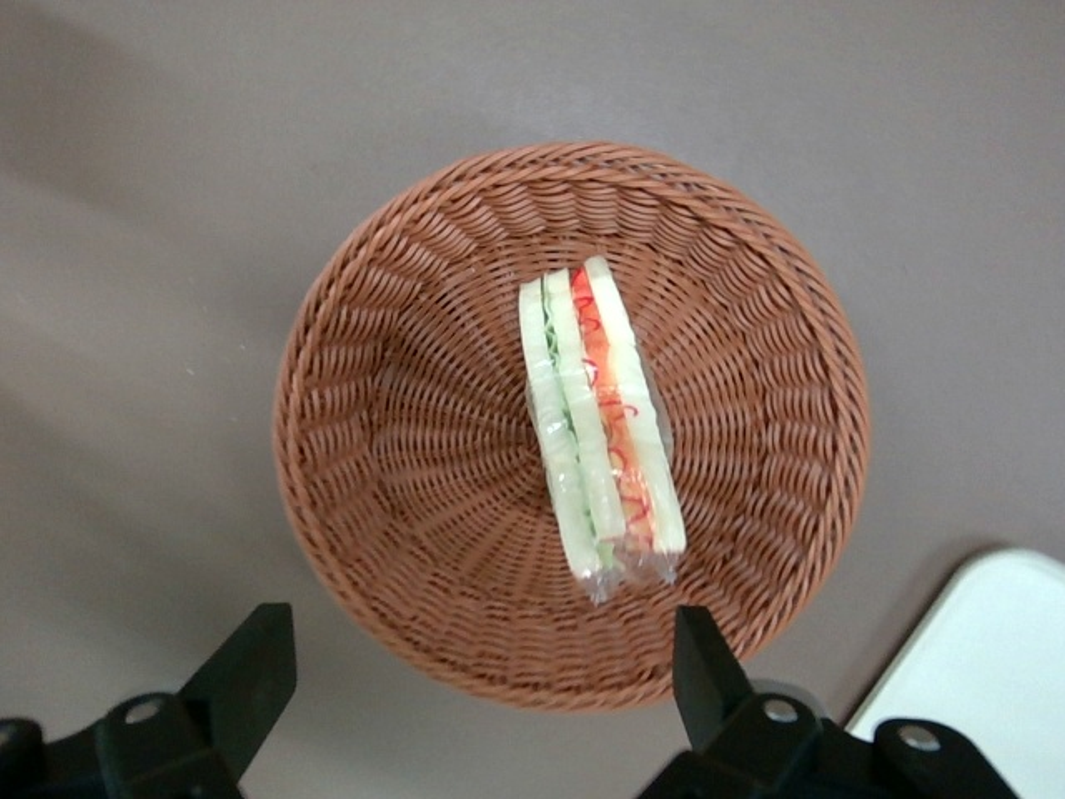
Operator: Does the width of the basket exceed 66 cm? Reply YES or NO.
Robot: NO
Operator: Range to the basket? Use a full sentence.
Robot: The basket is at a depth of 36.9 cm.
